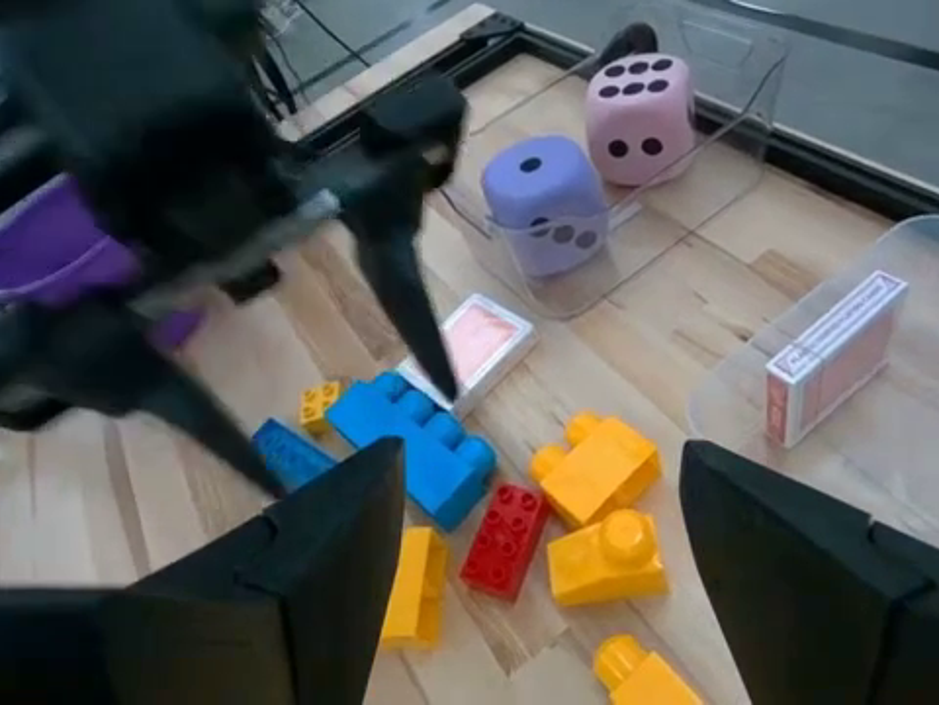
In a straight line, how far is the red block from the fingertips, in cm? 28.7
